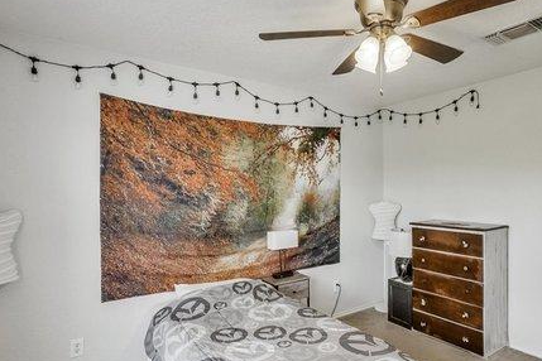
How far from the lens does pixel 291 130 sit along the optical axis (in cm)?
362

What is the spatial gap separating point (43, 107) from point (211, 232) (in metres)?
1.49

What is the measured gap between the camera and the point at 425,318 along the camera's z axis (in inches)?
126

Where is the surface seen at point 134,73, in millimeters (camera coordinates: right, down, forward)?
(-1028, -827, 2925)

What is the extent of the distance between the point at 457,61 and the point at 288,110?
1.67 meters

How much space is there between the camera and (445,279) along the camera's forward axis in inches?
119

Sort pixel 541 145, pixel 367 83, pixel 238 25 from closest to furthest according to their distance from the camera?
pixel 238 25
pixel 541 145
pixel 367 83

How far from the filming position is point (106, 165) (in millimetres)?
2776

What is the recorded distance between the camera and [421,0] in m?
1.83

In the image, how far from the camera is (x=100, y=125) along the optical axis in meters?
2.78

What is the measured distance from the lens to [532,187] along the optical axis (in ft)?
9.00

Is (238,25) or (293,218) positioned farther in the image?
(293,218)

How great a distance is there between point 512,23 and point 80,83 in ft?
9.68

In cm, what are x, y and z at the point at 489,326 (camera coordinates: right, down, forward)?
(193, 128, 274)

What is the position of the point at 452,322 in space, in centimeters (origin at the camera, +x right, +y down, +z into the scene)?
(170, 132, 294)

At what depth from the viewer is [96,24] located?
2.39 m

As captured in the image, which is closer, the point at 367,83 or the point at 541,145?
the point at 541,145

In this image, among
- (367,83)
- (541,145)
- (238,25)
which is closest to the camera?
(238,25)

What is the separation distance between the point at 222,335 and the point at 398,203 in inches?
106

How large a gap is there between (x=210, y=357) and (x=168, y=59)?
7.36ft

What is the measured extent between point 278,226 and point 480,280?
194cm

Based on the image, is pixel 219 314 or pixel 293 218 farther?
pixel 293 218

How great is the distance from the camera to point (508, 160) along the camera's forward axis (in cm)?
294
